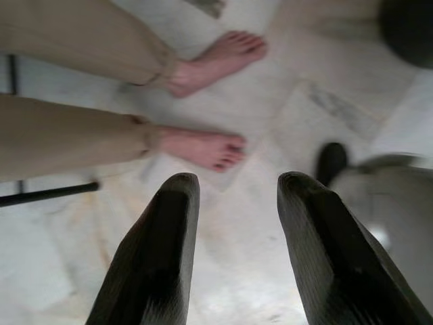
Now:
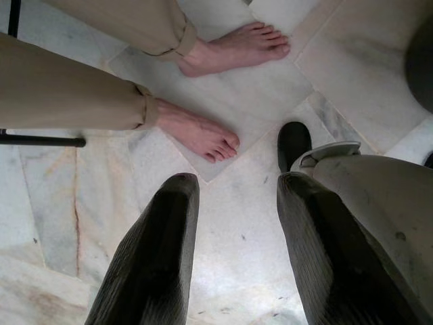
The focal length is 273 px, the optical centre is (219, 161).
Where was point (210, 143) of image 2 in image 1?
[216, 154]
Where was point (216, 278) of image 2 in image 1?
[256, 287]
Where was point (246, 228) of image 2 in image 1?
[273, 228]
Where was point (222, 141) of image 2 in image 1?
[227, 147]
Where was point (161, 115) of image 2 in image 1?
[163, 139]
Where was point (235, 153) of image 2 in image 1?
[242, 157]
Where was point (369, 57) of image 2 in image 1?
[345, 34]
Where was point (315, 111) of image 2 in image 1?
[308, 97]
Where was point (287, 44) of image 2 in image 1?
[264, 43]
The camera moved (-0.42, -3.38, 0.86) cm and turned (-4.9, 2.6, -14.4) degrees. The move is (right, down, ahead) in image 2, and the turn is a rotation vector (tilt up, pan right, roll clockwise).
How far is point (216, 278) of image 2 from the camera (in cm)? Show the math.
In image 1: (256, 287)
Lens distortion: small
With the camera's turn undone = (256, 287) rotated by (4.9, -2.6, 14.4) degrees = (214, 263)
Parallax in y = 263 − 278 = -15 px
Pixels from centre = 263 − 161 = 102 px
Depth = (focal length × move down − pixels from centre × move ahead) ÷ parallax = (273 × (-3.38) − 102 × 0.86) ÷ (-15) = (-922.74 − 87.72) ÷ (-15) = -1010.46 ÷ (-15) = 67.4 cm
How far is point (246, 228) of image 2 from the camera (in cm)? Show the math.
In image 1: (273, 228)
Lens distortion: small
With the camera's turn undone = (273, 228) rotated by (4.9, -2.6, 14.4) degrees = (245, 213)
Parallax in y = 213 − 228 = -15 px
Pixels from centre = 213 − 161 = 52 px
Depth = (focal length × move down − pixels from centre × move ahead) ÷ parallax = (273 × (-3.38) − 52 × 0.86) ÷ (-15) = (-922.74 − 44.72) ÷ (-15) = -967.46 ÷ (-15) = 64.5 cm
